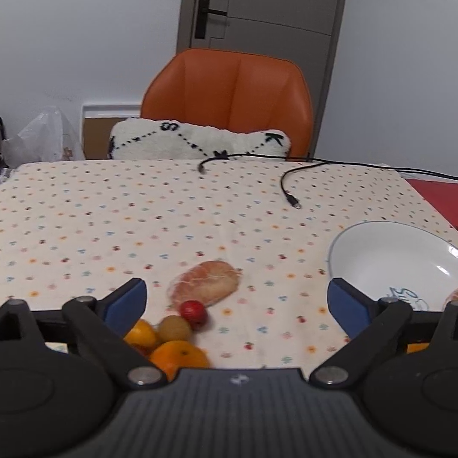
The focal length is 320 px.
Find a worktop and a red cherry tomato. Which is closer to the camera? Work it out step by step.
Worktop: at (79, 221), depth ≈ 34.8 cm
Red cherry tomato: at (193, 311), depth ≈ 23.8 cm
Compare the depths: 23.8 < 34.8
Closer: red cherry tomato
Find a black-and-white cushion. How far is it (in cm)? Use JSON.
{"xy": [199, 141], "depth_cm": 80.3}
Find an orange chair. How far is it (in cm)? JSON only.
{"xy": [227, 101], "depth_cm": 89.0}
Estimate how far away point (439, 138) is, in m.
0.986
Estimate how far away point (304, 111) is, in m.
0.802
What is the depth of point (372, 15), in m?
1.265
